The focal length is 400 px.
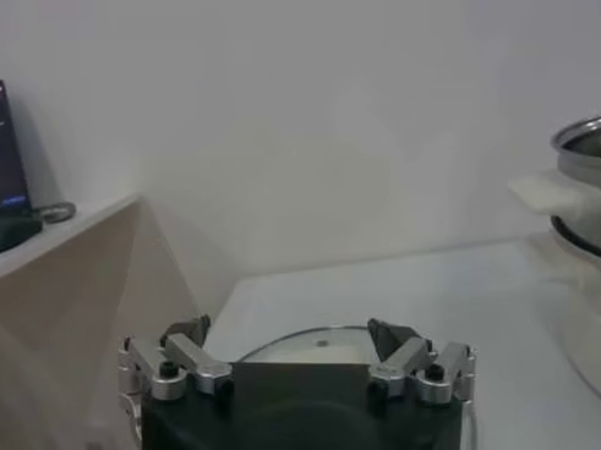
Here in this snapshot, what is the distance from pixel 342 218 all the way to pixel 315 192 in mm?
67

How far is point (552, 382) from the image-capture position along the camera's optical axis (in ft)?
1.309

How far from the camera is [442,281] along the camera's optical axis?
0.612m

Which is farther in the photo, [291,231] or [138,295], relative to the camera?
[138,295]

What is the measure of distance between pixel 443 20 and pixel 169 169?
51.8cm

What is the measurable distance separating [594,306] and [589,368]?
0.230ft

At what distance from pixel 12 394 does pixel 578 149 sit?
1.273 m

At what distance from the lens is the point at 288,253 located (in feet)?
2.497

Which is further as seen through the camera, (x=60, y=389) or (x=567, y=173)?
(x=60, y=389)

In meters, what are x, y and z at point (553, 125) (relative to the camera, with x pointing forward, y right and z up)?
(0.639, 0.387, 0.153)

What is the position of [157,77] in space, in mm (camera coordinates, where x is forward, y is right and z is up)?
(693, -253, 260)

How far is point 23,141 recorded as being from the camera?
0.765 metres

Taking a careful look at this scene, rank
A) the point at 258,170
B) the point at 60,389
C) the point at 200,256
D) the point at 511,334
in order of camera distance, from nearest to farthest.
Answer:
the point at 511,334 < the point at 258,170 < the point at 200,256 < the point at 60,389

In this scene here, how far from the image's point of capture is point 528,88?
62.8cm

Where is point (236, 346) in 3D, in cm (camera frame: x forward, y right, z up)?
(56.1, -9.0, -17.1)

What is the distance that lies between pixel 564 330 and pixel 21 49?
94.2 centimetres

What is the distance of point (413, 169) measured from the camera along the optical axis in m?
0.686

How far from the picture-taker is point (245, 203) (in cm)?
74.3

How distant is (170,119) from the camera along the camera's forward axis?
0.713m

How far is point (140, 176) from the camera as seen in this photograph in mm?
755

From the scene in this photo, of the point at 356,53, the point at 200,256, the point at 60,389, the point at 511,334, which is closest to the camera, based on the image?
the point at 511,334

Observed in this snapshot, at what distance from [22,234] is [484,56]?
0.724 metres

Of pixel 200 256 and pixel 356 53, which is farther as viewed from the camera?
pixel 200 256
